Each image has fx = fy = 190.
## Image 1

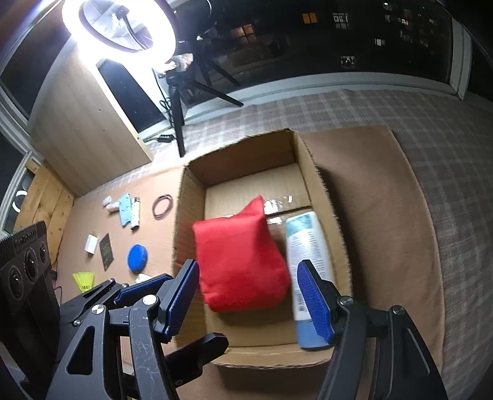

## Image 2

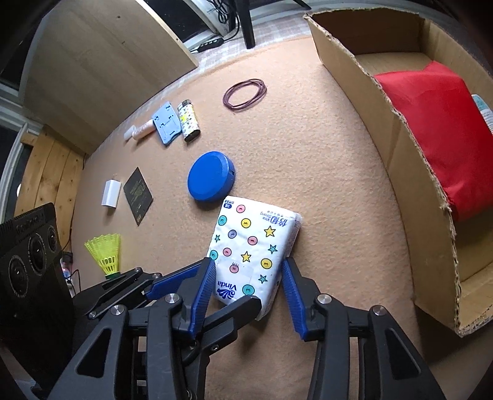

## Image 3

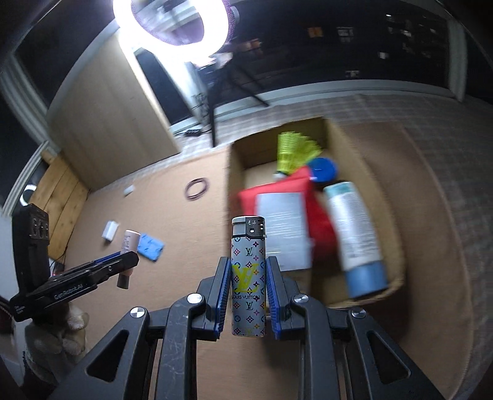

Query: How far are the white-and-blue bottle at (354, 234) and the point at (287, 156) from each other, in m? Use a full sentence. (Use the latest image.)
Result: The actual distance between the white-and-blue bottle at (354, 234) and the point at (287, 156) is close to 0.142 m.
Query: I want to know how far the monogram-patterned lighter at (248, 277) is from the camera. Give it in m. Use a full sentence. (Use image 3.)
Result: The distance between the lens and the monogram-patterned lighter at (248, 277) is 0.105 m.
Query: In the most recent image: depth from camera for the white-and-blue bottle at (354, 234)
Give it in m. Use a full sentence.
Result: The white-and-blue bottle at (354, 234) sits 0.178 m from the camera.
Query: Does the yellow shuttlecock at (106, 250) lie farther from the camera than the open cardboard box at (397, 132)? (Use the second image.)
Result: yes
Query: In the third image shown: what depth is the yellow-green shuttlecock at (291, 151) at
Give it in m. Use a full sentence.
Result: The estimated depth of the yellow-green shuttlecock at (291, 151) from the camera is 0.253 m.
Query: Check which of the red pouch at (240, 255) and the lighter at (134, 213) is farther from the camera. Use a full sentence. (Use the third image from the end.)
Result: Of the red pouch at (240, 255) and the lighter at (134, 213), the one with the larger depth is the lighter.
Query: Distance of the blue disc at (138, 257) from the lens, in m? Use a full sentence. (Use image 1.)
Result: The distance between the lens and the blue disc at (138, 257) is 0.291 m.
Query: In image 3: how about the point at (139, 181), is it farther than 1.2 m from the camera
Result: no
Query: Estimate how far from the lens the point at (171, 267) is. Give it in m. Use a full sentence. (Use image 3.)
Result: The point at (171, 267) sits 0.288 m from the camera.
